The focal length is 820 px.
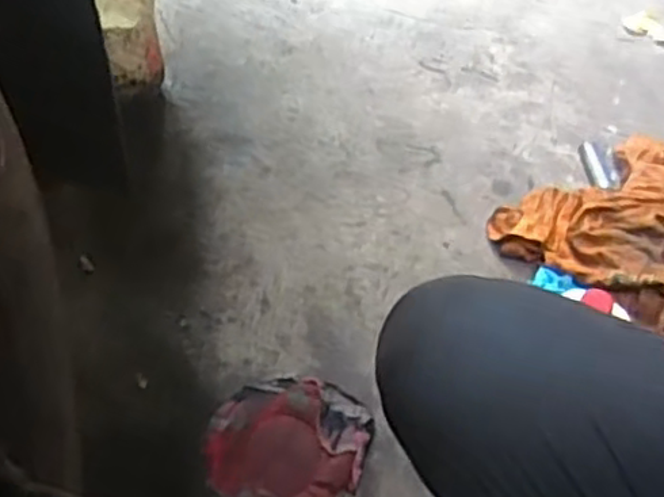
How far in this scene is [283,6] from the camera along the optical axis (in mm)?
1380

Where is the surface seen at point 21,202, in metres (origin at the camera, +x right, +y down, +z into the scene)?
(-0.205, -0.032, 0.555)

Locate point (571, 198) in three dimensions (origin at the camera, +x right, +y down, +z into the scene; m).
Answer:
(0.306, -0.065, 1.034)

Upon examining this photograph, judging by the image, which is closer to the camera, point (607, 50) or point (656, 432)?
point (656, 432)

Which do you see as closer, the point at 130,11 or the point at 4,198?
the point at 4,198

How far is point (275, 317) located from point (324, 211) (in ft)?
0.581

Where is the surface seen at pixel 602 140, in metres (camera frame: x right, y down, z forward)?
(0.400, -0.161, 1.186)

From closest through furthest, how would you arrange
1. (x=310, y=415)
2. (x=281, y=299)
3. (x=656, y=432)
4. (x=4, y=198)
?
1. (x=656, y=432)
2. (x=4, y=198)
3. (x=310, y=415)
4. (x=281, y=299)

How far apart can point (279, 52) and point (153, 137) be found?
10.60 inches

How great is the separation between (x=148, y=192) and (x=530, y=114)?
0.566 meters

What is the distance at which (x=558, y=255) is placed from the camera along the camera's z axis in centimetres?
99.4

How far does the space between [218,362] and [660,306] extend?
502 millimetres

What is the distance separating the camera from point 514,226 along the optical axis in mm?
1031

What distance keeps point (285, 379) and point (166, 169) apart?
1.211 ft

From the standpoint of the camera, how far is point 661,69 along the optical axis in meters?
1.280

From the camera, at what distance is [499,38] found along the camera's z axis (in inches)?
52.96

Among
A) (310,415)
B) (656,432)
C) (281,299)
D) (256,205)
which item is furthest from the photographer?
(256,205)

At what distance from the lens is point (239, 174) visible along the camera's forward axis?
113.2 centimetres

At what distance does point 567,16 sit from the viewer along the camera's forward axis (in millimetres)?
1393

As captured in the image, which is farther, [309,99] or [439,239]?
[309,99]

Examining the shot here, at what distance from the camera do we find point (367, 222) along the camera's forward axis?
1.085m

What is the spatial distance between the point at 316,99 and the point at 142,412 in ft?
1.782

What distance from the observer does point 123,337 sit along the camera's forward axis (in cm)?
95.1
